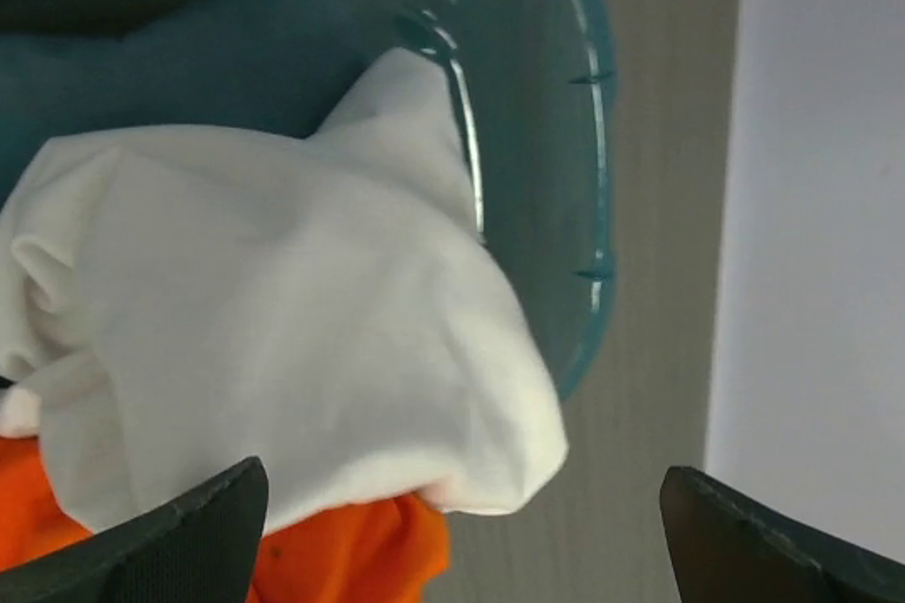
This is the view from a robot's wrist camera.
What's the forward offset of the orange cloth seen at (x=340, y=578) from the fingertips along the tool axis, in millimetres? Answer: 7 millimetres
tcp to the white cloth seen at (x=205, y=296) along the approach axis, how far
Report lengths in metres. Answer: 0.068 metres
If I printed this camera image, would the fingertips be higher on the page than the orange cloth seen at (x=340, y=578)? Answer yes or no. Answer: Yes
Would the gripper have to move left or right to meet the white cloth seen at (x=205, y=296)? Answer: Left
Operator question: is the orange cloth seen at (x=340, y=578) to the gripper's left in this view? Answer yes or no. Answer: Yes
